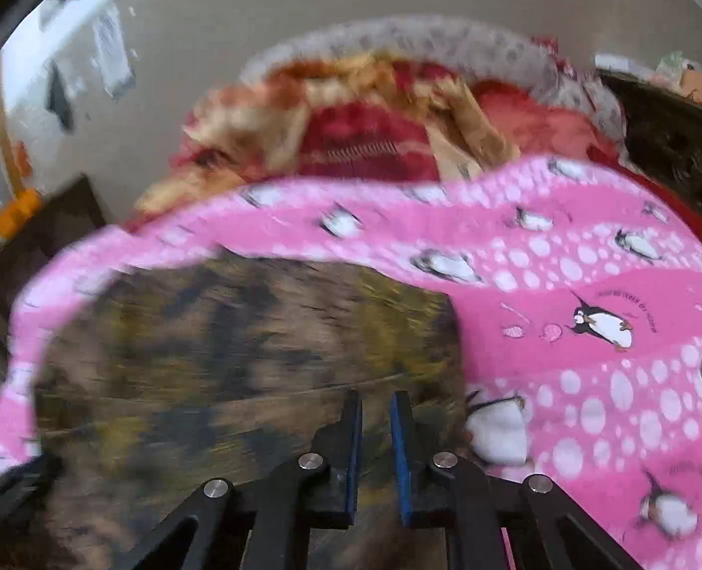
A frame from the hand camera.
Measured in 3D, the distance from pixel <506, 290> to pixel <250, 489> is twenty centimetres.
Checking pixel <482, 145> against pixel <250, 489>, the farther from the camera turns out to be pixel <482, 145>.
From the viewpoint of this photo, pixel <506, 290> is twenty centimetres away.
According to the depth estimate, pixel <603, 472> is ten centimetres from the camera.
